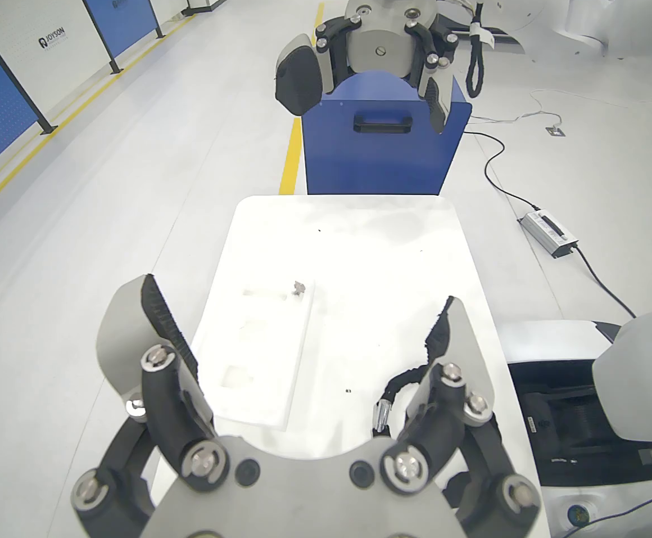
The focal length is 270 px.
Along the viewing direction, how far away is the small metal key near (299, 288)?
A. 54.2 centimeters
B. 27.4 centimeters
A. 54.2 centimeters
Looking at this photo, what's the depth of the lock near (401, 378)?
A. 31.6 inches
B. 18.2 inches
B. 18.2 inches
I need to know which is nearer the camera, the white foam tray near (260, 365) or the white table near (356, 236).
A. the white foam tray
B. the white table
A. the white foam tray
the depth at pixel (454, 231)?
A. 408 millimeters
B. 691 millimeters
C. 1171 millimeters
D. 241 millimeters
B. 691 millimeters
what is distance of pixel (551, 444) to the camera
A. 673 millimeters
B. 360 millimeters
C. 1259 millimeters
A. 673 millimeters
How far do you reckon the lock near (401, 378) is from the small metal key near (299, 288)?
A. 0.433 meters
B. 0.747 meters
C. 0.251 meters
C. 0.251 meters
